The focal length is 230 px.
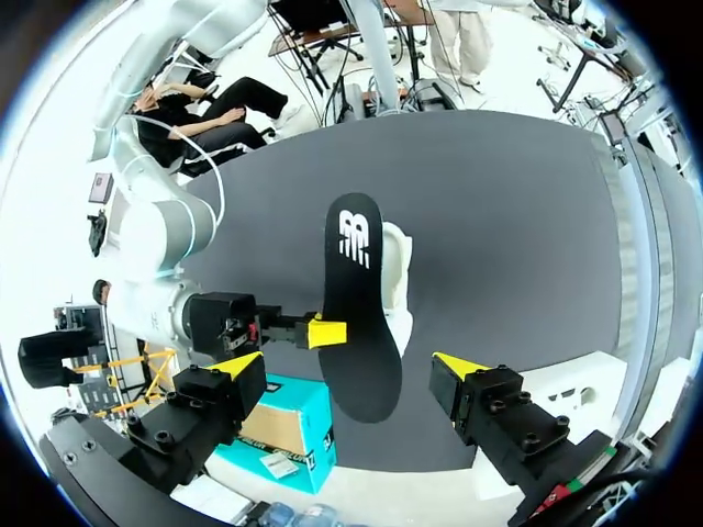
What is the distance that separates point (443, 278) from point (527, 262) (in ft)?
0.698

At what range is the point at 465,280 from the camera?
1.485ft

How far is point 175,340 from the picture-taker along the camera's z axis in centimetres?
21.1

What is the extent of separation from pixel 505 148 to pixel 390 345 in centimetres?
55.6

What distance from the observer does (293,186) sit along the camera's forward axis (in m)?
0.580

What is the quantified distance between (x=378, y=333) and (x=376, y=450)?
0.493 meters

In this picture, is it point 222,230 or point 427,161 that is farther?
point 222,230

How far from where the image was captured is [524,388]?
32.2 cm

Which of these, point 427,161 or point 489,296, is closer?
point 489,296

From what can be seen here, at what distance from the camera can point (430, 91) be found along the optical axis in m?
0.863

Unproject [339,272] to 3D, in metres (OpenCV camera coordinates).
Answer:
(-0.010, 0.004, 0.234)

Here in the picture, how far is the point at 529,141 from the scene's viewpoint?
405mm

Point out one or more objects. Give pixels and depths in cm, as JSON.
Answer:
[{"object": "insole", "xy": [360, 318], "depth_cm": 23.2}, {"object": "shoe", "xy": [395, 273], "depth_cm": 41.7}]

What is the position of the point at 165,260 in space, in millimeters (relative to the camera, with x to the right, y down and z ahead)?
(-246, -11, 238)

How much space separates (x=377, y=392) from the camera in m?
0.232

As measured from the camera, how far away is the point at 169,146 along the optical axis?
0.992 meters

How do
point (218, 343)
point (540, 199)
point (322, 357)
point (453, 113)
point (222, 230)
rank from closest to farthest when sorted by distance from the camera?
1. point (218, 343)
2. point (322, 357)
3. point (540, 199)
4. point (453, 113)
5. point (222, 230)

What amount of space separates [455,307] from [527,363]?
0.248 meters
